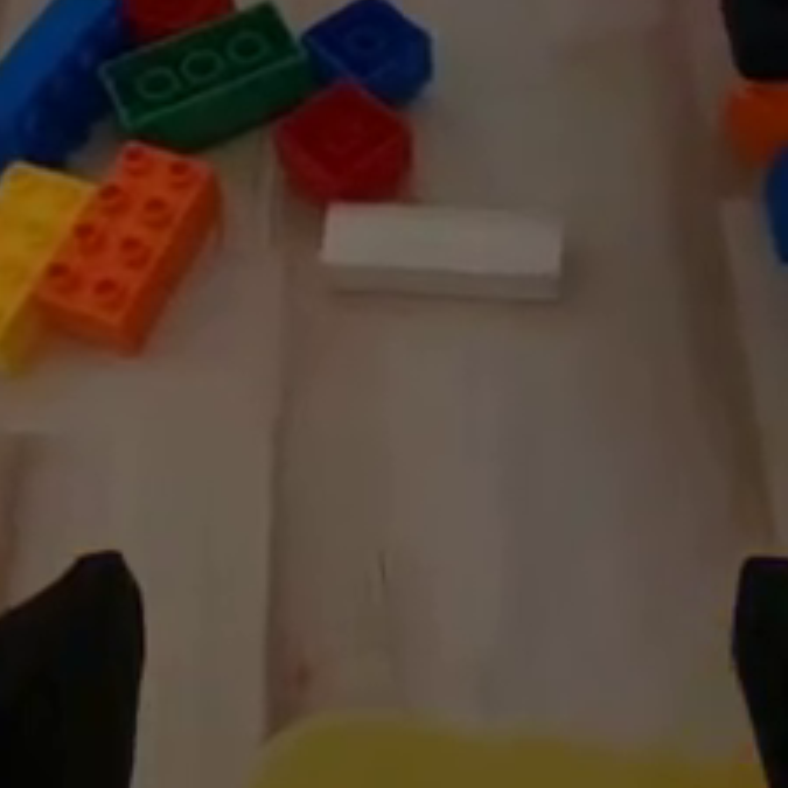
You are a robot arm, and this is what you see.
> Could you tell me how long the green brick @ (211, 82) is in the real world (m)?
0.065 metres.
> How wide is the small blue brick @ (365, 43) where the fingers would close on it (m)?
0.039 metres.
